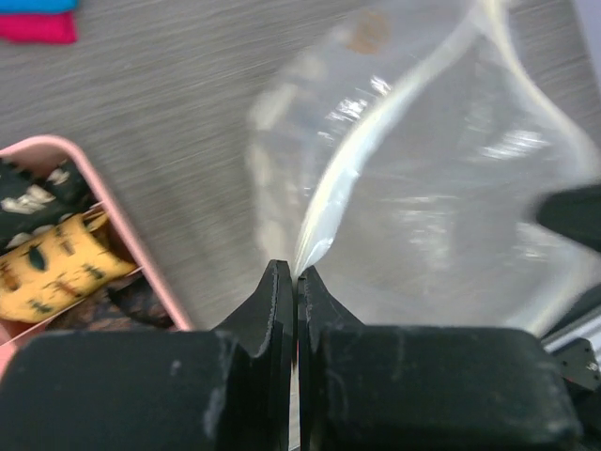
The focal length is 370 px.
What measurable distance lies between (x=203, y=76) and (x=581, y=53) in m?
0.507

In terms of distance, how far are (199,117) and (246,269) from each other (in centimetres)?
16.4

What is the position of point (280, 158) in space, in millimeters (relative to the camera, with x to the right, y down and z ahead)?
(-22, -74, 394)

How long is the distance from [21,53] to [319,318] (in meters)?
0.410

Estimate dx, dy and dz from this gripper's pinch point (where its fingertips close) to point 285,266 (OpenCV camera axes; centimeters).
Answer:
(-0.3, -0.3, -0.7)

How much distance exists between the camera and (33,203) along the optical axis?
25.8cm

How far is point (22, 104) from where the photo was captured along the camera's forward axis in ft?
1.118

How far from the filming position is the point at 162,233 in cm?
36.8

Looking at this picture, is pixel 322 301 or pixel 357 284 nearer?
pixel 322 301

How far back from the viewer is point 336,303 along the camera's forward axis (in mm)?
102

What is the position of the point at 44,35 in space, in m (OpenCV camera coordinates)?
(-0.234, -0.175, 0.333)

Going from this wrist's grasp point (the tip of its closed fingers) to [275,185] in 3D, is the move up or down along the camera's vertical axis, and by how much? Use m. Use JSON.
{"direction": "up", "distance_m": 0.062}

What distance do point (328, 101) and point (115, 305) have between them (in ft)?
0.966

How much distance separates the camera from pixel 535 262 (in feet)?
1.513

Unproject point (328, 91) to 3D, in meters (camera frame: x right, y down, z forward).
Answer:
(0.030, -0.152, 0.413)

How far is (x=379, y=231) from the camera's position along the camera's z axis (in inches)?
17.11

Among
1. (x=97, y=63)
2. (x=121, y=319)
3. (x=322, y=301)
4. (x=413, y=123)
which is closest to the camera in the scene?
(x=322, y=301)

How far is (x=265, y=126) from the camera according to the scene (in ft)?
1.281

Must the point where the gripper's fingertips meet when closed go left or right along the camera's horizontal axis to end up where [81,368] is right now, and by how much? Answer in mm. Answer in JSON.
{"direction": "left", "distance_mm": 16}

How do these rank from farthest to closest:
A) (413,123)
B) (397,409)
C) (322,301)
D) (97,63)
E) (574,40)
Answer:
1. (574,40)
2. (413,123)
3. (97,63)
4. (322,301)
5. (397,409)

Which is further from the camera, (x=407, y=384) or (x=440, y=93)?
(x=440, y=93)

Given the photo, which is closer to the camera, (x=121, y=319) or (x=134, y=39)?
(x=121, y=319)

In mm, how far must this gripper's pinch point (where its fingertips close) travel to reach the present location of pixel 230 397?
109

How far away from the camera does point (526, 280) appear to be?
0.464m

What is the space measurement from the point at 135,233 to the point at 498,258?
422 mm

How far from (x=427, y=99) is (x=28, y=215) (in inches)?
16.47

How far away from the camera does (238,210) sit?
0.387m
